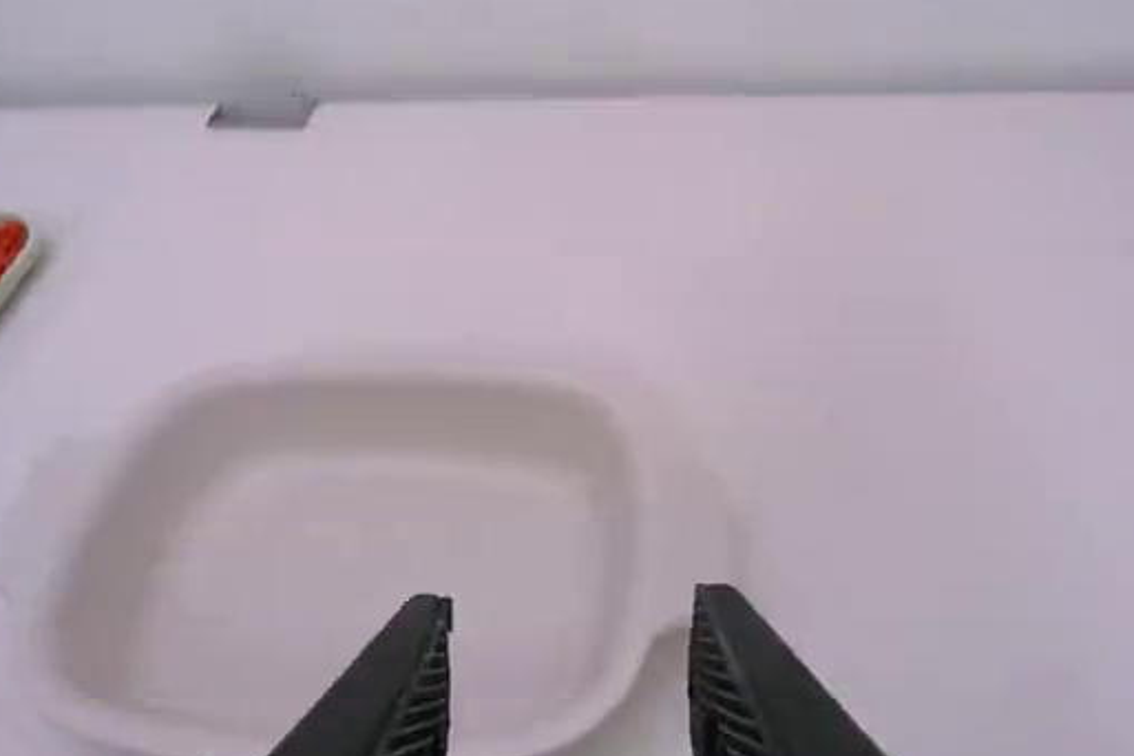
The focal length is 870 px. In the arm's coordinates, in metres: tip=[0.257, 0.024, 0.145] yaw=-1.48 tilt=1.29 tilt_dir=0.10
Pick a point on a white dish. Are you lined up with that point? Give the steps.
White dish: pixel (231, 551)
Going straight down, the gripper lands: below the picture
Error right in the picture ~ -0.133 m
Error up in the picture ~ 0.129 m
Picture right, in the arm's axes = (cos(yaw), sin(yaw)) = (cos(-1.48), sin(-1.48)) = (0.091, -0.996)
Picture up, in the arm's axes = (-sin(yaw), cos(yaw)) = (0.996, 0.091)
Move = error right * picture right + error up * picture up = -0.133 * (0.091, -0.996) + 0.129 * (0.996, 0.091) = (0.116, 0.144) m
Target = tip + move = (0.257, 0.024) + (0.116, 0.144) = (0.373, 0.168) m
Length of the move = sqrt(0.116**2 + 0.144**2) = 0.185 m
Lined up (within 0.02 m)? 0.185 >= 0.02, so no
